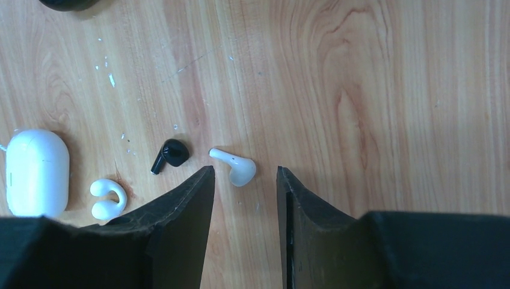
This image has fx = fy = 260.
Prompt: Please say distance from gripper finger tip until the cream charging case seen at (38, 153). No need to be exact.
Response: The Euclidean distance from the gripper fingertips to the cream charging case seen at (38, 153) is 13 centimeters.

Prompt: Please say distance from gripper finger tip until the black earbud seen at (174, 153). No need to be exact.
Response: The Euclidean distance from the gripper fingertips to the black earbud seen at (174, 153) is 5 centimeters.

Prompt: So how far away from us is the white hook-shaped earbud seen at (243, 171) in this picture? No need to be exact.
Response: Looking through the camera, the white hook-shaped earbud seen at (243, 171) is about 15 centimeters away.

